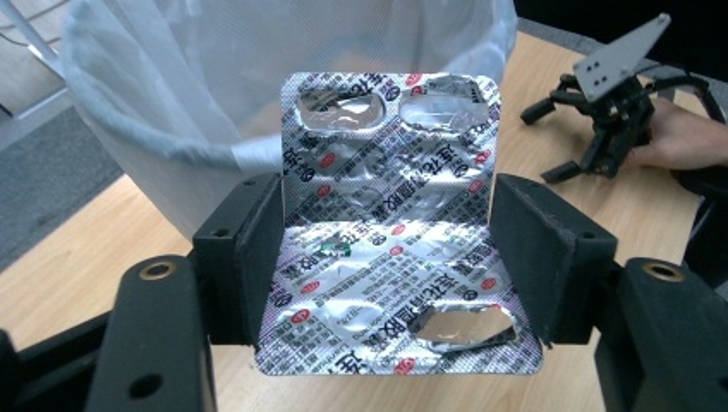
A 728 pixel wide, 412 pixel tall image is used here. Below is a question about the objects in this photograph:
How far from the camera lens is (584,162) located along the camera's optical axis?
1.344 ft

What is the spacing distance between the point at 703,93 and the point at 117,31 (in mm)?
543

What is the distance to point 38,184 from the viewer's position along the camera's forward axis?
1.218 m

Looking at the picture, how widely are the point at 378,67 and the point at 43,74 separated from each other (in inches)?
69.18

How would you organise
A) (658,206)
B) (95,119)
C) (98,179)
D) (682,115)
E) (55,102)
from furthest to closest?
1. (55,102)
2. (98,179)
3. (658,206)
4. (682,115)
5. (95,119)

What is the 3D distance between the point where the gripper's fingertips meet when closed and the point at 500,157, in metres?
0.403

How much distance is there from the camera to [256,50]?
324mm

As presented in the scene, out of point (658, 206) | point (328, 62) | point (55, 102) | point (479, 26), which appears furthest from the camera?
point (55, 102)

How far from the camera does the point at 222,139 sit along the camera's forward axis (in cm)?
30.0

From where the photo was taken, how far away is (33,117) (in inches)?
53.65

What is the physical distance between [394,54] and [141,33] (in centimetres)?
19.0

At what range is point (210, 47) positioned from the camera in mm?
293

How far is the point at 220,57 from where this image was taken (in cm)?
30.6

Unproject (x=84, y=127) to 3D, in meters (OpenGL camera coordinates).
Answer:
(-1.008, 0.284, -1.334)

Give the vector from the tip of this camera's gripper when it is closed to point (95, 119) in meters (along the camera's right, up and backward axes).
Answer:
(-0.123, 0.039, -0.044)

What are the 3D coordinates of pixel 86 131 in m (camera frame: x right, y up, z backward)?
(-0.995, 0.269, -1.325)

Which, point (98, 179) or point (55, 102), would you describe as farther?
point (55, 102)

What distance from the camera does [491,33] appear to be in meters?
0.175

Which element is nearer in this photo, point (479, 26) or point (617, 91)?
point (479, 26)

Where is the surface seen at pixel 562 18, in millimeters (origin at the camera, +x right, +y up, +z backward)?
(731, 695, -1363)

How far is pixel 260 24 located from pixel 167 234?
26.0 cm

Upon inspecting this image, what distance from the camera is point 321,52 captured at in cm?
34.6

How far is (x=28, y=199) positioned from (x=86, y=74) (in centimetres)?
139.8

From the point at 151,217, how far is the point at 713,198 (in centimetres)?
65.6

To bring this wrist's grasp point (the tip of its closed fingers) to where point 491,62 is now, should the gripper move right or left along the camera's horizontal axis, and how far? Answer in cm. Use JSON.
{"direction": "right", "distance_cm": 4.7}

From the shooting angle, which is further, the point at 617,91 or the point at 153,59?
the point at 617,91

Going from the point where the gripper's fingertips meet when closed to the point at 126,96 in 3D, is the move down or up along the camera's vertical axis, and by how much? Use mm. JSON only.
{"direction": "up", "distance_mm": 63}
